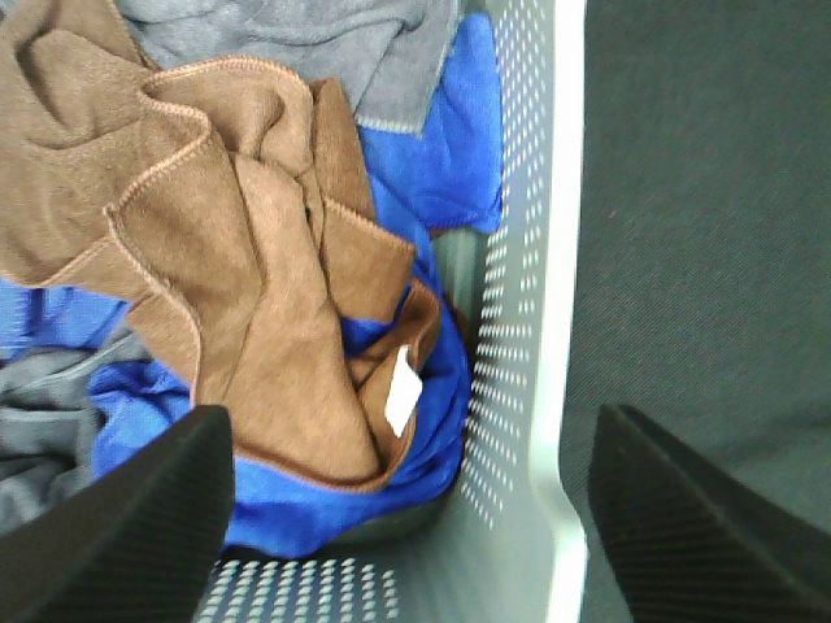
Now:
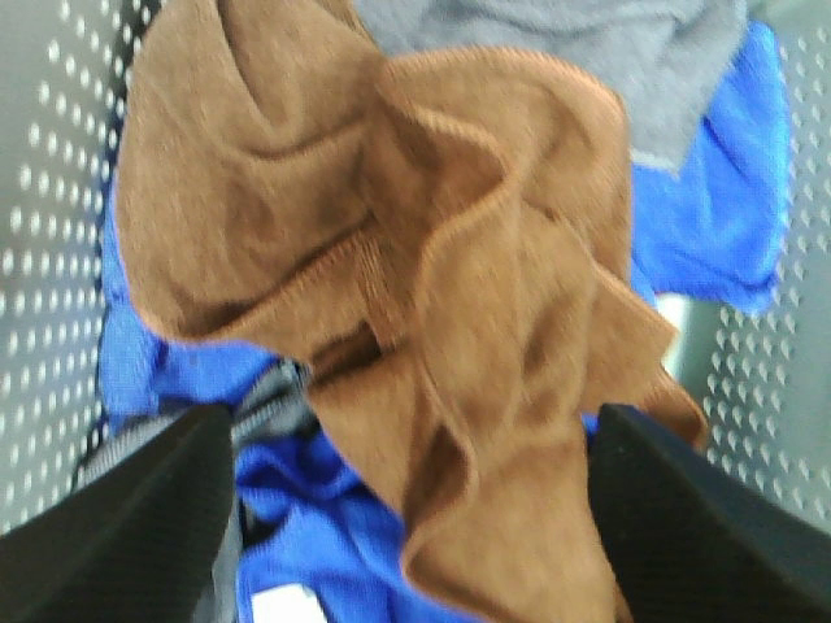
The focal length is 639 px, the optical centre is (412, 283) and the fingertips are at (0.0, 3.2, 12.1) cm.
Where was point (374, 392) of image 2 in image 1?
[165, 306]
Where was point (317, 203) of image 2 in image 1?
[107, 178]
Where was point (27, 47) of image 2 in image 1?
out of view
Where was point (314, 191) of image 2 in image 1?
[102, 170]
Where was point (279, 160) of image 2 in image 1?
[70, 150]
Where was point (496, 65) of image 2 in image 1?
[229, 68]
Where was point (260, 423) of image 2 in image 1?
[112, 353]
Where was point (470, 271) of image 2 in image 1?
[174, 197]
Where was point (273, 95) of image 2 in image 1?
[67, 108]
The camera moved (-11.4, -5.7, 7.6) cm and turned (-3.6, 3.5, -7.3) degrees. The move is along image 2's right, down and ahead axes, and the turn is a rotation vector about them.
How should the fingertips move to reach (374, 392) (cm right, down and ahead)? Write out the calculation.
Match in image 1: (165, 306)
Lens distortion: small
Without the rotation = (165, 306) rotated by (3.6, -3.5, 7.3) degrees = (120, 231)
Parallax in x = 120 − 374 = -254 px
Pixels from centre = 120 − 412 = -292 px
Depth = (focal length × move right − pixels from centre × move ahead) ÷ parallax = (639 × (-11.4) − (-292) × 7.6) ÷ (-254) = (-7284.6 − (-2219.2)) ÷ (-254) = -5065.4 ÷ (-254) = 19.9 cm
Right of the camera = (x − centre x) × depth ÷ focal length = (374 − 412) × 19.9 ÷ 639 = -1.2 cm
Down from the camera = (y − centre y) × depth ÷ focal length = (392 − 283) × 19.9 ÷ 639 = 3.4 cm
Offset = (right, down, depth) − fingertips = (-1.2, 3.4, 19.9) − (0.0, 3.2, 12.1) = (-1.2, 0.2, 7.8) cm
Is that point where the fingertips would close? no
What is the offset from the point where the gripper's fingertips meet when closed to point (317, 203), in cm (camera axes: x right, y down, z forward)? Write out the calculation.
Match in image 1: (107, 178)
Lens distortion: small
Without the rotation = (107, 178) rotated by (3.6, -3.5, 7.3) degrees = (72, 90)
Parallax in x = 72 − 317 = -245 px
Pixels from centre = 72 − 412 = -340 px
Depth = (focal length × move right − pixels from centre × move ahead) ÷ parallax = (639 × (-11.4) − (-340) × 7.6) ÷ (-245) = (-7284.6 − (-2584)) ÷ (-245) = -4700.6 ÷ (-245) = 19.2 cm
Right of the camera = (x − centre x) × depth ÷ focal length = (317 − 412) × 19.2 ÷ 639 = -2.9 cm
Down from the camera = (y − centre y) × depth ÷ focal length = (203 − 283) × 19.2 ÷ 639 = -2.4 cm
Offset = (right, down, depth) − fingertips = (-2.9, -2.4, 19.2) − (0.0, 3.2, 12.1) = (-2.9, -5.6, 7.1) cm
Is that point where the fingertips would close? no
